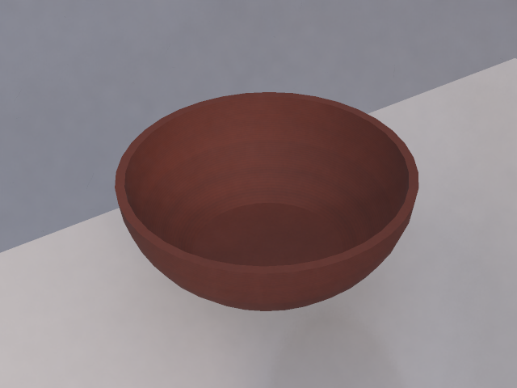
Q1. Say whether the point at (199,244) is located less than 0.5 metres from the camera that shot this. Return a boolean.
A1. True

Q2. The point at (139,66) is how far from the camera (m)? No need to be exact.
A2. That's 1.83 metres.

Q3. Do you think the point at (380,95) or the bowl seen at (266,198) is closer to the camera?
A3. Should be the bowl seen at (266,198).

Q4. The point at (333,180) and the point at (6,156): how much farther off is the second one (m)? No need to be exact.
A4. Around 1.26 metres deeper.

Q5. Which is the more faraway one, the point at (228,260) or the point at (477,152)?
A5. Probably the point at (477,152).

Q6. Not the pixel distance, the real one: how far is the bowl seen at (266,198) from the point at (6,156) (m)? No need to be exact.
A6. Somewhere around 1.31 metres.

